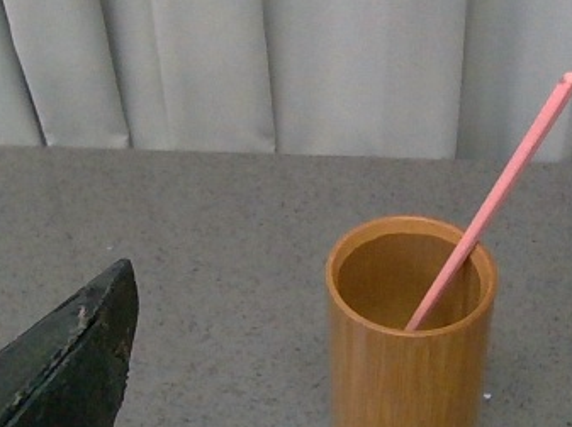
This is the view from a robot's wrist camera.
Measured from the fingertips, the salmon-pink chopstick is 9.0in away.
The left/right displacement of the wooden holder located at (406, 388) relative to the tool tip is 0.7in right.
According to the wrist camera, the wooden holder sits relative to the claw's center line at 7.1in down.
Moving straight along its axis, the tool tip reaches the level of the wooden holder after 4.9in.
